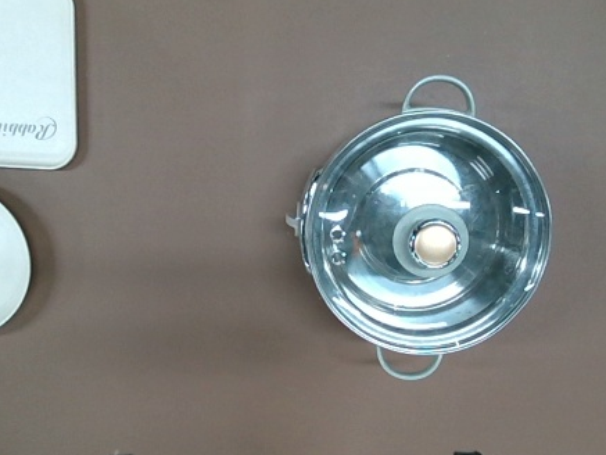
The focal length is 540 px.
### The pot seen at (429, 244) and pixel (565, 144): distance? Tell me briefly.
Roughly 0.279 m.

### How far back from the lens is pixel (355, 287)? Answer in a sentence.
I'd estimate 0.593 m.

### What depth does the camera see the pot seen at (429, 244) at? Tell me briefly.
Estimated at 0.473 m.

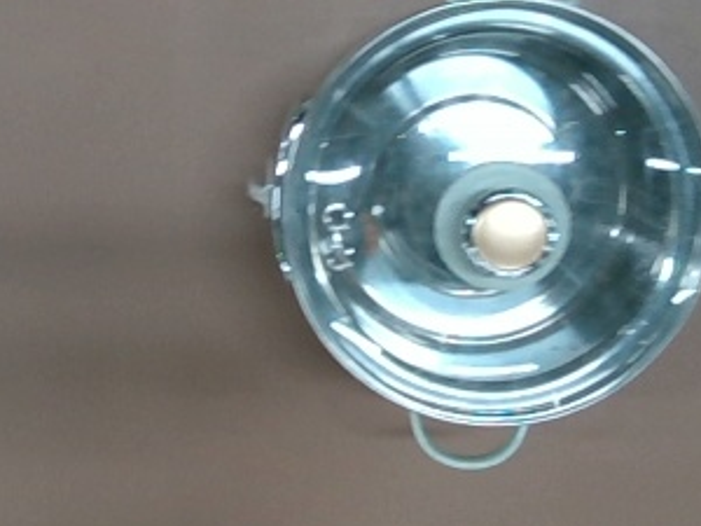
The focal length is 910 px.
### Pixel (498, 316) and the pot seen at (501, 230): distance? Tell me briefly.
Roughly 0.134 m.

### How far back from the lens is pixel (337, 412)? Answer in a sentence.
I'd estimate 0.666 m.

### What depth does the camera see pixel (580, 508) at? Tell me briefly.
Estimated at 0.676 m.

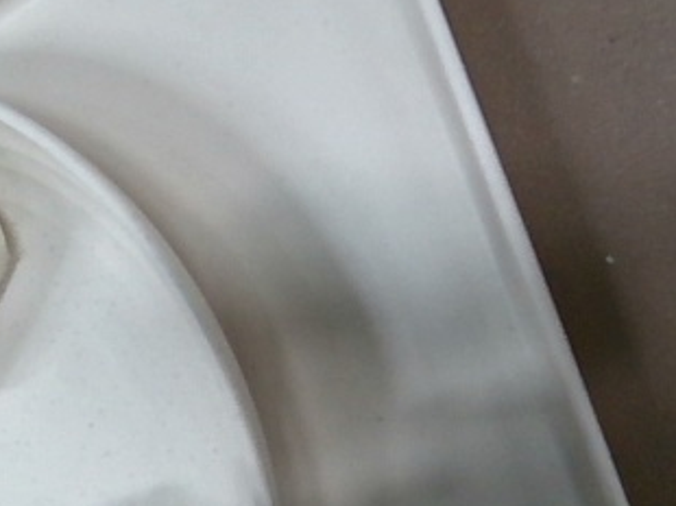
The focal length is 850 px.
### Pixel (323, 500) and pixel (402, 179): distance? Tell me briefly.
Roughly 0.068 m.

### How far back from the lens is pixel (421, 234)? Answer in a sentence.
I'd estimate 0.159 m.

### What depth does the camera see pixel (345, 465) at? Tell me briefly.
Estimated at 0.171 m.

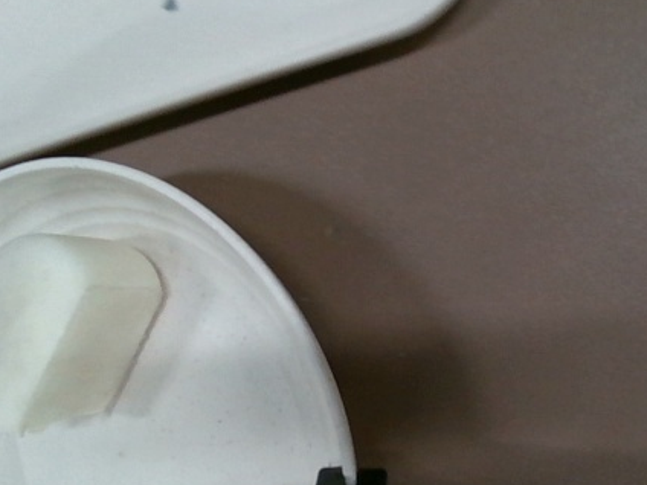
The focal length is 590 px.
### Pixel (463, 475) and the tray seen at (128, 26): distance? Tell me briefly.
Roughly 0.192 m.

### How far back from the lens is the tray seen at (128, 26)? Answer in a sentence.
I'd estimate 0.224 m.

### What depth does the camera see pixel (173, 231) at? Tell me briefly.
Estimated at 0.207 m.

